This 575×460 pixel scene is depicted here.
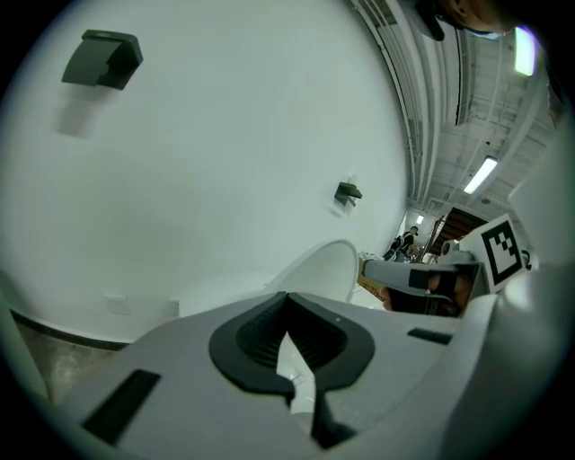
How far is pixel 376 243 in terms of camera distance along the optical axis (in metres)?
1.977

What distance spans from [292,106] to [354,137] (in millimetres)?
496

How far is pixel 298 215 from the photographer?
2.068ft

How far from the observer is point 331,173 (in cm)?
67.6

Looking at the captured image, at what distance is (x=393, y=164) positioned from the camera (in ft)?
4.434

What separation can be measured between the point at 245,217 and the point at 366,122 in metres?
1.013

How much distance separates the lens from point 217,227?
16.40 inches

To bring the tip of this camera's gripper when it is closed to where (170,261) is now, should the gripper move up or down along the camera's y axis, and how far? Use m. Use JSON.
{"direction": "down", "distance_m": 0.061}

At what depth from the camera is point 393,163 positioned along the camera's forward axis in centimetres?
133.8

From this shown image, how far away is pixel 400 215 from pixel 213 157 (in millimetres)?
4127

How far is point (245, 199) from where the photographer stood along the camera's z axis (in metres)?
0.444

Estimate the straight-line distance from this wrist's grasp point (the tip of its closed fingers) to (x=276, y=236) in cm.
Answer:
48.5

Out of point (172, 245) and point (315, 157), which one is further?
point (315, 157)

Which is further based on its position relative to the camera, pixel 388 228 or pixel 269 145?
pixel 388 228

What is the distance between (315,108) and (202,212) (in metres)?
0.607

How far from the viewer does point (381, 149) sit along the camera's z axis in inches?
39.39

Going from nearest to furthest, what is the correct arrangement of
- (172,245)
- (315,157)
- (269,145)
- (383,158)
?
(172,245), (269,145), (315,157), (383,158)

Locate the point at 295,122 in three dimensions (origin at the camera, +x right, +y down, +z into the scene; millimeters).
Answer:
(31, -395, 441)

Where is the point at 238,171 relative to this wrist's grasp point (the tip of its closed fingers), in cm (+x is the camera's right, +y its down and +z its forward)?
(-16.0, -22.6, 28.4)

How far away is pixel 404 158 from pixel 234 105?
272.7 cm

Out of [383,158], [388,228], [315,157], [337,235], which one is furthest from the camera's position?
[388,228]

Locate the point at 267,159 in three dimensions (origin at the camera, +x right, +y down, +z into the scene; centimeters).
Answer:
(-6.8, -23.1, 43.8)

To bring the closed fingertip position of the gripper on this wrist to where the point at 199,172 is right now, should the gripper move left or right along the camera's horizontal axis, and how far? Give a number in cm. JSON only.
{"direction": "left", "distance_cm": 25.4}

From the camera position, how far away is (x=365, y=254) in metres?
1.492

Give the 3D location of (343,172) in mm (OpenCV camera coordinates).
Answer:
(336, -322, 738)

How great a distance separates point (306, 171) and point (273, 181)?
6.93 inches

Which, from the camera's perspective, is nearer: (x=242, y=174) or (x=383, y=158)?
(x=242, y=174)
